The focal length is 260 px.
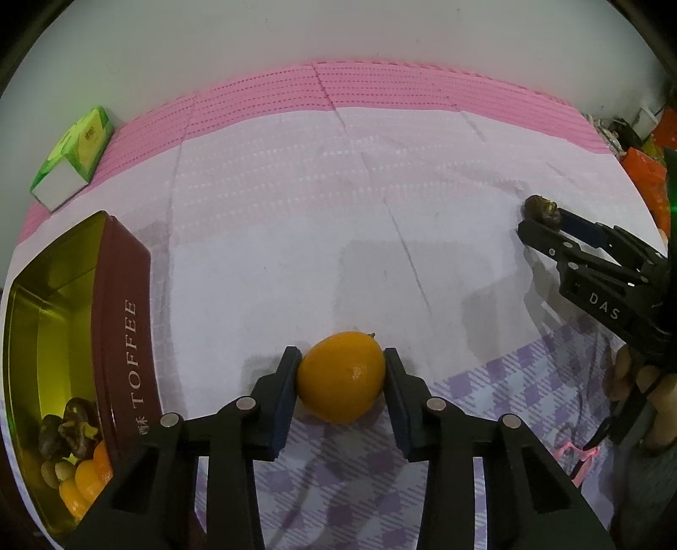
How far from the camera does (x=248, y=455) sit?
0.062 meters

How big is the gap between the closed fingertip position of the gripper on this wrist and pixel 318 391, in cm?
3.6

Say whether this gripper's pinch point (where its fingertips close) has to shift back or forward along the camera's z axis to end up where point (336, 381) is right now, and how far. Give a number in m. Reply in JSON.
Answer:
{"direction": "back", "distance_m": 0.036}

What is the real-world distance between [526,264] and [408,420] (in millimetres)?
148

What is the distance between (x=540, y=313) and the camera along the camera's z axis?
137 millimetres

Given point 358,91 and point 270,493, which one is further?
point 358,91

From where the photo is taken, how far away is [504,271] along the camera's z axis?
5.80 inches

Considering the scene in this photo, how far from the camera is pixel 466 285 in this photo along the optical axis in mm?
143

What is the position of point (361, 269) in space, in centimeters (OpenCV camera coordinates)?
(1.2, -0.9, 14.4)

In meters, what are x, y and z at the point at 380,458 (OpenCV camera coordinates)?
(0.020, 0.084, 0.106)

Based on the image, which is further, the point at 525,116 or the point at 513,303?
the point at 525,116

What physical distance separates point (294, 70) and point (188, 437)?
0.374 meters

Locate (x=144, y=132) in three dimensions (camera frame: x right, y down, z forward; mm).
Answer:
(-244, -193, 213)

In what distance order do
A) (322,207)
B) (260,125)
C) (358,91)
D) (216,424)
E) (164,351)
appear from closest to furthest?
(216,424) → (164,351) → (322,207) → (260,125) → (358,91)

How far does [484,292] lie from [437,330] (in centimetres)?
4.3

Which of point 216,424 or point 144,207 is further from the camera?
point 144,207

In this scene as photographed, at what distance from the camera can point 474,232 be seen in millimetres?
158

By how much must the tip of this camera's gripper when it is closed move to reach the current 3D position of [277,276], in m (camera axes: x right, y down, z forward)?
(-0.034, -0.040, 0.011)

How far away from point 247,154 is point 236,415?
188mm

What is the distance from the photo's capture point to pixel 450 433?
6.2cm

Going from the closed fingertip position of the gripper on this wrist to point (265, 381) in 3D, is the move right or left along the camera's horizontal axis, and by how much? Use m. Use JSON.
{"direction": "left", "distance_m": 0.028}

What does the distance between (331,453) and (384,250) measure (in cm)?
11.4

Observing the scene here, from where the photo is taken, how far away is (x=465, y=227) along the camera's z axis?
0.521ft

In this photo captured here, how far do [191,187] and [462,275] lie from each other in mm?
203

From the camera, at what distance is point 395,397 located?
86 mm

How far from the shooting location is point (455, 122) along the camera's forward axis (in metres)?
0.211

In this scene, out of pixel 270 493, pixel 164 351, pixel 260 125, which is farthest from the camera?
pixel 260 125
